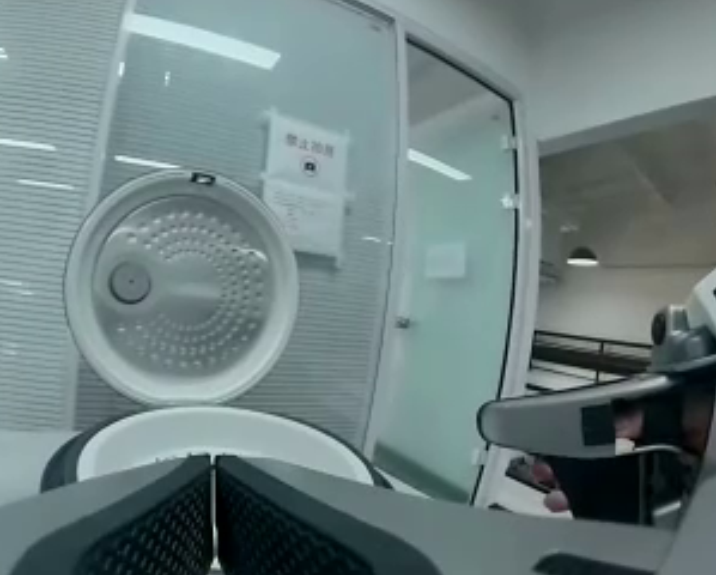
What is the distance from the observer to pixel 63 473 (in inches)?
7.06

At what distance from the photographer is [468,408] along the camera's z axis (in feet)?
6.974

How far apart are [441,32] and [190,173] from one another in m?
1.875

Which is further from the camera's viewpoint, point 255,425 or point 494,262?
point 494,262

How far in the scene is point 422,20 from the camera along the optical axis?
1.619 m

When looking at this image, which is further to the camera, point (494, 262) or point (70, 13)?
point (494, 262)

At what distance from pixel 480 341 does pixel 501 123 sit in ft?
4.041

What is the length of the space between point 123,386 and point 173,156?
88.1cm

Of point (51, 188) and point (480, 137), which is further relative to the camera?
point (480, 137)

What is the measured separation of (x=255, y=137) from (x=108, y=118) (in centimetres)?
47.5

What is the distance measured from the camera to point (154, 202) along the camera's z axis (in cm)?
33.2

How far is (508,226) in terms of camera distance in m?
2.094

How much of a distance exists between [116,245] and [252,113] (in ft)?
3.172

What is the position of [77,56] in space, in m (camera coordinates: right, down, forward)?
(-0.771, -0.724, 0.743)

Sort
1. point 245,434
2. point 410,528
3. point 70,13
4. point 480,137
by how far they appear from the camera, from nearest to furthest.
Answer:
1. point 410,528
2. point 245,434
3. point 70,13
4. point 480,137

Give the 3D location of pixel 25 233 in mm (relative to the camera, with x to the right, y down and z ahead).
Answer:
(-872, -151, 687)

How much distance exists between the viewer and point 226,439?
33.3cm

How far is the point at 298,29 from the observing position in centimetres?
121.2

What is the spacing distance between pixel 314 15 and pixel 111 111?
91.0cm

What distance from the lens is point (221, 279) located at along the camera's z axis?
389 mm

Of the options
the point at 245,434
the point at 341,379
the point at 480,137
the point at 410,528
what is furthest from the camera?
the point at 480,137

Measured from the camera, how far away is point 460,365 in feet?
7.159

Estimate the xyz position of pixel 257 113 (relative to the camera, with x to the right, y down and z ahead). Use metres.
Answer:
(-0.302, -0.587, 1.116)
